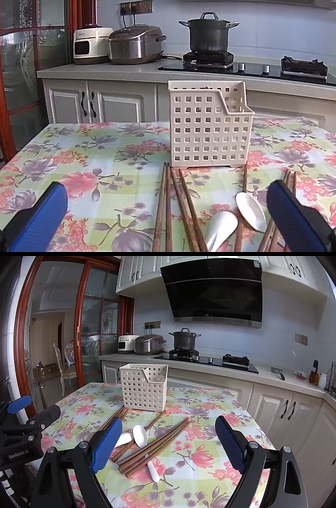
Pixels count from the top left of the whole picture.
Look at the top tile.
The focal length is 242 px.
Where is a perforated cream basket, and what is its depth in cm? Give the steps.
Location: (209, 124)
Endpoints: (170, 124), (252, 122)
Size in the image = √((252 − 170)² + (124 − 122)²) = 82 px
True size ≈ 14.4 cm
Depth = focal length × true size ÷ size in the image = 242 × 14.4 ÷ 82 = 42.5 cm
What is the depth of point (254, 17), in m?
1.260
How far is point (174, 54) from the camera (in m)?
1.520
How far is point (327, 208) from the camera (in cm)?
29.6
